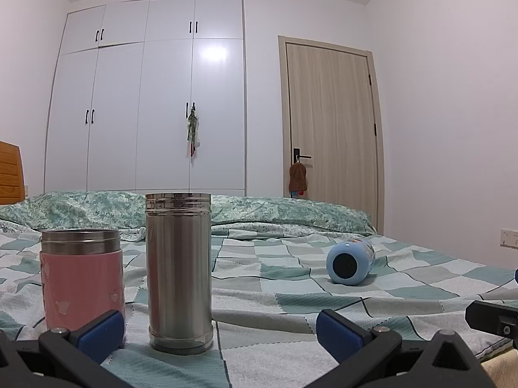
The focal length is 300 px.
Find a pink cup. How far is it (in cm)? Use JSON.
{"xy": [81, 278], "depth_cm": 23.1}
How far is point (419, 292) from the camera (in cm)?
39.5
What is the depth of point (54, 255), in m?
0.228
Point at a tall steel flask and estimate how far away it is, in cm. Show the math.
Pixel: (179, 271)
Edge pixels: (147, 274), (210, 273)
Apparent size = sqrt((210 - 147)**2 + (274 - 273)**2) = 63 px
Real size ~ 5.7 cm
Depth = focal length * real size / apparent size = 300 * 5.7 / 63 = 27.1 cm
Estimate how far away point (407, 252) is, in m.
0.630
